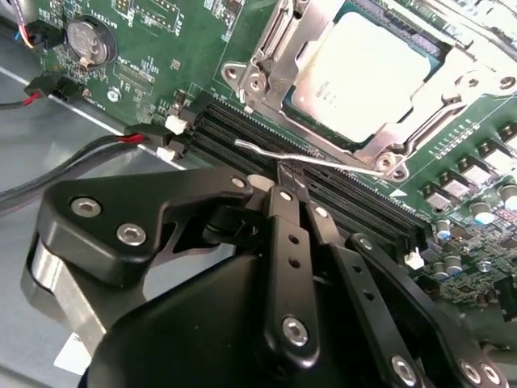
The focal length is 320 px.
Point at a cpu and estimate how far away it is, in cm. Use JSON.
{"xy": [367, 77], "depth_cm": 12.2}
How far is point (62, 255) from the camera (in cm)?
6.9
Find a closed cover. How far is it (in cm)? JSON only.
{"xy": [266, 61], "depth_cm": 13.2}
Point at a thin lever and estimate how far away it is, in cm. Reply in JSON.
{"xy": [307, 158], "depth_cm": 16.1}
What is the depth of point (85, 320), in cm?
6.5
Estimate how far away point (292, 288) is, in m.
0.074
